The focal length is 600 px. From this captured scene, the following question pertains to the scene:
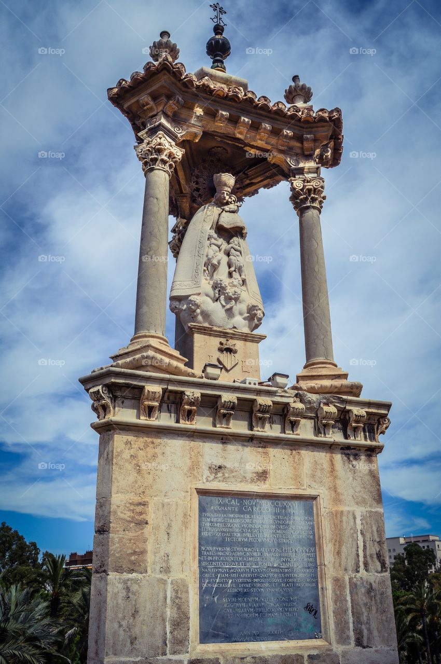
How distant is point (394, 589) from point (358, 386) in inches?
2141

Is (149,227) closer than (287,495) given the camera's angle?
No

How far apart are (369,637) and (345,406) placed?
125 inches

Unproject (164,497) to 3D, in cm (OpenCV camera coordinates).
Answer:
(-71, 211, 760)

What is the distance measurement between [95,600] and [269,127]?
8663 millimetres

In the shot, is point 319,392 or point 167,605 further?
point 319,392

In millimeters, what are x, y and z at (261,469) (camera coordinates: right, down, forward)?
(570, 1920, 8344)

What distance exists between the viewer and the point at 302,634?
7.74 metres

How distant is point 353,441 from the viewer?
29.7ft

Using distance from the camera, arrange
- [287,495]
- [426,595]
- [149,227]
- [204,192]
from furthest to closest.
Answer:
[426,595]
[204,192]
[149,227]
[287,495]

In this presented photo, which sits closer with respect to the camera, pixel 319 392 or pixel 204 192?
pixel 319 392

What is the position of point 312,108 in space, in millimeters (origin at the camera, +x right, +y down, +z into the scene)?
(1812, -4420, 11805)

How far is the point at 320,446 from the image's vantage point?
884cm

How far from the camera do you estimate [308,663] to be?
755 cm

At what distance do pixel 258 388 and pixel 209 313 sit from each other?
2.15m

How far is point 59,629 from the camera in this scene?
103 feet

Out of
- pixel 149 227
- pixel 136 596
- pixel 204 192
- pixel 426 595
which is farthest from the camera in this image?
pixel 426 595

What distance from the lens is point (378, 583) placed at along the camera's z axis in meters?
8.32

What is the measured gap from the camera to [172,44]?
10.9 metres

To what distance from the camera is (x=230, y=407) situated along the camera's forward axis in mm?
8305

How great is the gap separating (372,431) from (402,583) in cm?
6322

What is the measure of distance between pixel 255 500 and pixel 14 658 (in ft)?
78.4

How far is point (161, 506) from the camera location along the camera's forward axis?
7543 millimetres
